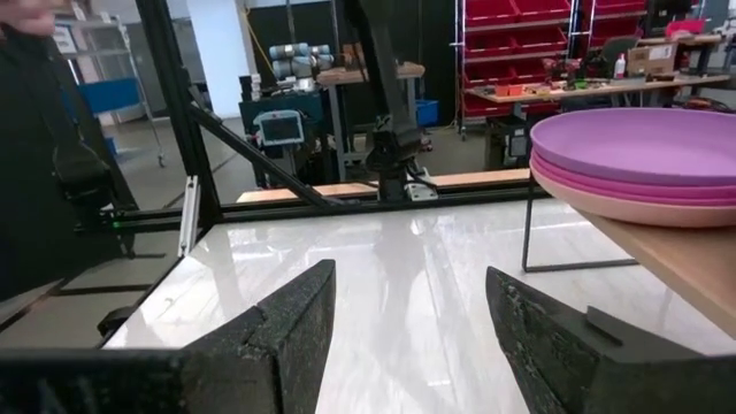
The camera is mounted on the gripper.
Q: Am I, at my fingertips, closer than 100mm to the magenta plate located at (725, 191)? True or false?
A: False
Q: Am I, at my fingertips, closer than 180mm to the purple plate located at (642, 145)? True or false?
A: False
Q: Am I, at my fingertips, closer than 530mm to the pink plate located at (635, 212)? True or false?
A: True
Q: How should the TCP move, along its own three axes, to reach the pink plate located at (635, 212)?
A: 171mm right, 34mm down, 139mm forward
